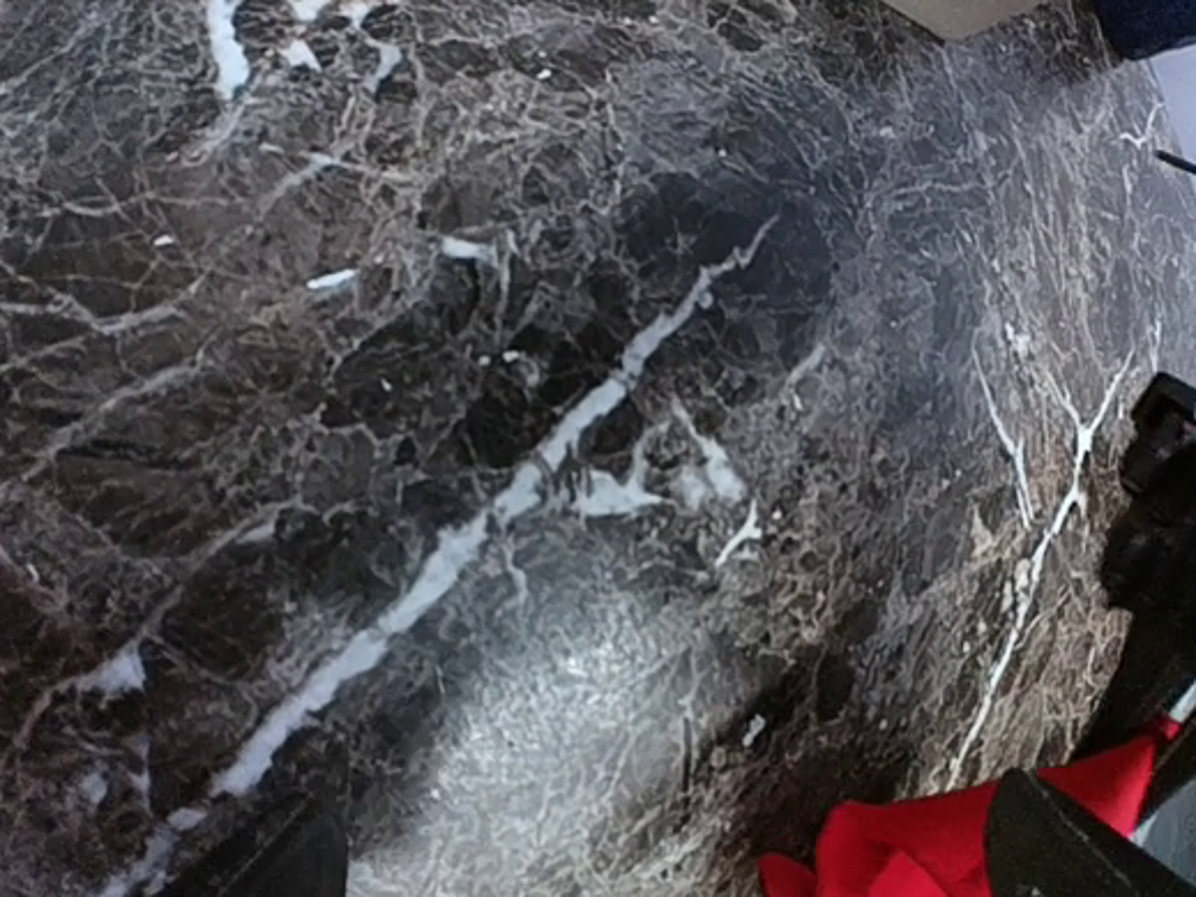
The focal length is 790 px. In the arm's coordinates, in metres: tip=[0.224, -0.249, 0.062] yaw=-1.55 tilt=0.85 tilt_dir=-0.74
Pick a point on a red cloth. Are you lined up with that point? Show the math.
Red cloth: at (895, 884)
Where the gripper would land if lowered straight down: (477, 749)
Offset right in the picture ≈ 0.076 m
Offset up in the picture ≈ -0.039 m
Picture right, in the arm's axes = (cos(yaw), sin(yaw)) = (cos(-1.55), sin(-1.55)) = (0.021, -1.000)
Picture up, in the arm's axes = (-sin(yaw), cos(yaw)) = (1.000, 0.021)
Move = offset right × picture right + offset up × picture up = 0.076 × (0.021, -1.000) + (-0.039) × (1.000, 0.021) = (-0.037, -0.077) m
New position = tip + move = (0.224, -0.249) + (-0.037, -0.077) = (0.187, -0.326) m
Distance to move = √((-0.037)² + (-0.077)²) = 0.085 m
Lined up (within 0.02 m)? 0.085 ≥ 0.02, so no
